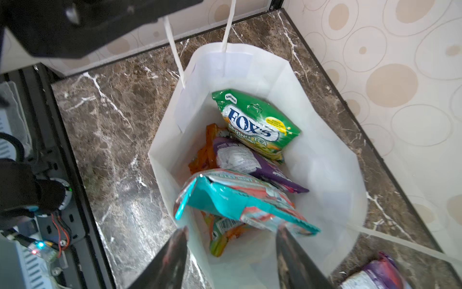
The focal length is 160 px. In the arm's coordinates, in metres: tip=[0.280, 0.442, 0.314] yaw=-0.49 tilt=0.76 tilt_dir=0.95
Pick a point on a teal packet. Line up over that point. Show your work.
Teal packet: at (237, 200)
Spot straight below the gripper: (212, 204)
Gap right in the picture ≈ 0.010 m
Gap up in the picture ≈ 0.018 m
Picture right, in the arm's axes = (cos(yaw), sin(yaw)) = (cos(-0.49), sin(-0.49)) = (0.882, -0.471)
Picture up, in the arm's axes = (-sin(yaw), cos(yaw)) = (0.471, 0.882)
Move = gap right × picture right + gap up × picture up = 0.010 × (0.882, -0.471) + 0.018 × (0.471, 0.882) = (0.017, 0.011) m
Goal = tip + move = (0.280, 0.442) + (0.017, 0.011) = (0.297, 0.453) m
Length of the move = √(0.017² + 0.011²) = 0.02025 m
Lined up already (within 0.02 m)? 0.02025 ≥ 0.02, so no
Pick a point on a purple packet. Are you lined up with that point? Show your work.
Purple packet: at (249, 160)
Spot straight below the gripper: (212, 204)
Gap right in the picture ≈ 0.044 m
Gap up in the picture ≈ 0.064 m
Picture right, in the arm's axes = (cos(yaw), sin(yaw)) = (cos(-0.49), sin(-0.49)) = (0.882, -0.471)
Picture up, in the arm's axes = (-sin(yaw), cos(yaw)) = (0.471, 0.882)
Move = gap right × picture right + gap up × picture up = 0.044 × (0.882, -0.471) + 0.064 × (0.471, 0.882) = (0.069, 0.036) m
Goal = tip + move = (0.280, 0.442) + (0.069, 0.036) = (0.349, 0.478) m
Length of the move = √(0.069² + 0.036²) = 0.078 m
Lined up (within 0.02 m)? 0.078 ≥ 0.02, so no
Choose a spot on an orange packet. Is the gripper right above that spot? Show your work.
Orange packet: at (205, 152)
Spot straight below the gripper: (212, 204)
Gap right in the picture ≈ -0.022 m
Gap up in the picture ≈ 0.103 m
Picture right, in the arm's axes = (cos(yaw), sin(yaw)) = (cos(-0.49), sin(-0.49)) = (0.882, -0.471)
Picture up, in the arm's axes = (-sin(yaw), cos(yaw)) = (0.471, 0.882)
Move = gap right × picture right + gap up × picture up = -0.022 × (0.882, -0.471) + 0.103 × (0.471, 0.882) = (0.029, 0.101) m
Goal = tip + move = (0.280, 0.442) + (0.029, 0.101) = (0.309, 0.543) m
Length of the move = √(0.029² + 0.101²) = 0.105 m
Lined up (within 0.02 m)? 0.105 ≥ 0.02, so no
